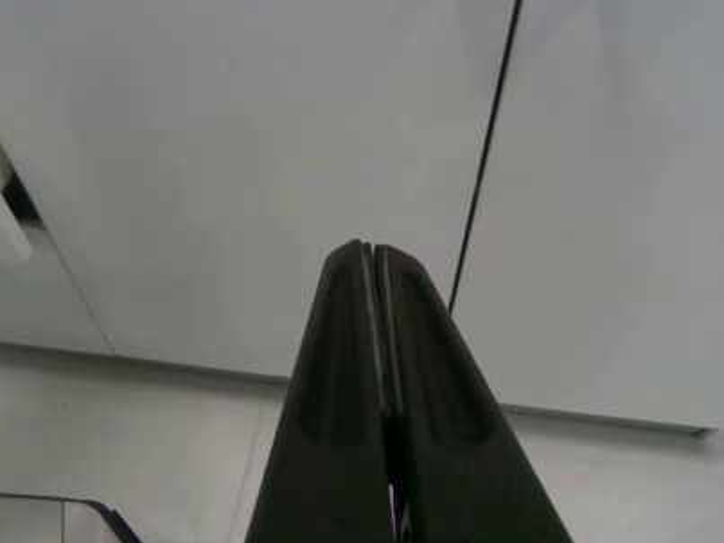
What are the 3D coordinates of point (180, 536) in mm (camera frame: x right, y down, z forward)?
(-214, 313, 675)

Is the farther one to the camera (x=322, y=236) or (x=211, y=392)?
(x=211, y=392)

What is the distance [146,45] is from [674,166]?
1.215 ft

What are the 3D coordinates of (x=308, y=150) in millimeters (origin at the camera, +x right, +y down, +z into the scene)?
(-40, -90, 437)

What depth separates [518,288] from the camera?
539mm

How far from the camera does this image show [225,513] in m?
0.694

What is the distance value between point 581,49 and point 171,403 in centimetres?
65.5

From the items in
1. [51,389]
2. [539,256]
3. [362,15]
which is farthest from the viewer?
[51,389]

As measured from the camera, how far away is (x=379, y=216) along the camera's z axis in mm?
485

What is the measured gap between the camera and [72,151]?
460 millimetres

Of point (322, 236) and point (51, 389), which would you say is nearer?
point (322, 236)

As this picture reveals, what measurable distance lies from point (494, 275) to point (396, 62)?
8.90 inches

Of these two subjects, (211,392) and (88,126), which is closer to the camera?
(88,126)

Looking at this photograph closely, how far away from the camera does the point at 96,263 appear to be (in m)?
0.570

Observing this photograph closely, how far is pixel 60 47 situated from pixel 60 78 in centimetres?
2.6

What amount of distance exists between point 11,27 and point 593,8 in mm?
367

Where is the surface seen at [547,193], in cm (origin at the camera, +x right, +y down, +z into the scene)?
(13.9, -5.8, 45.0)

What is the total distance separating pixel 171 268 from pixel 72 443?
13.63 inches

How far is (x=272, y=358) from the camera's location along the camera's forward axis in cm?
67.7

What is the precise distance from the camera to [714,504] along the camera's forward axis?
2.409 feet

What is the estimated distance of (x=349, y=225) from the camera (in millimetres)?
496

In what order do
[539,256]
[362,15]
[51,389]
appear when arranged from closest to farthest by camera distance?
[362,15] < [539,256] < [51,389]

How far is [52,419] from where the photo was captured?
0.761m
